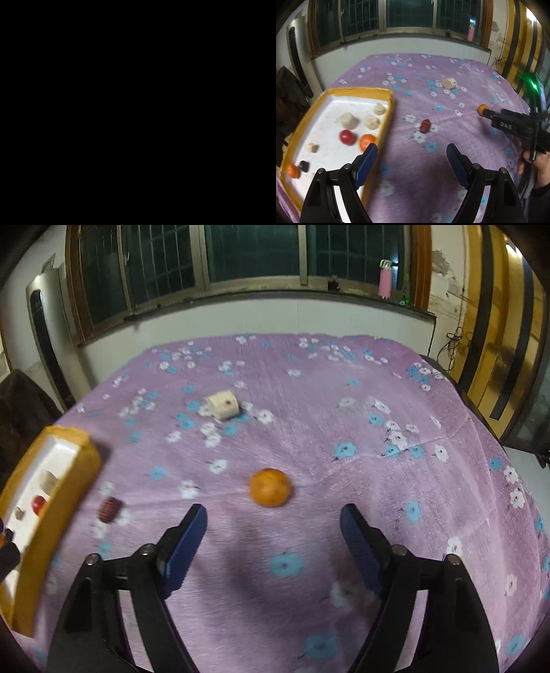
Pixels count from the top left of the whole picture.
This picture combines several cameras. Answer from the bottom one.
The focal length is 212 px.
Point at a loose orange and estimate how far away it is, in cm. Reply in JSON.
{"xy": [271, 488], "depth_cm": 15.3}
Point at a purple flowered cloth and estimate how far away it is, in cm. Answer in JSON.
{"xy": [344, 432], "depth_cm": 21.3}
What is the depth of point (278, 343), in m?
0.436
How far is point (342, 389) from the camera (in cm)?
27.4
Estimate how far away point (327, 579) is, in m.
0.124
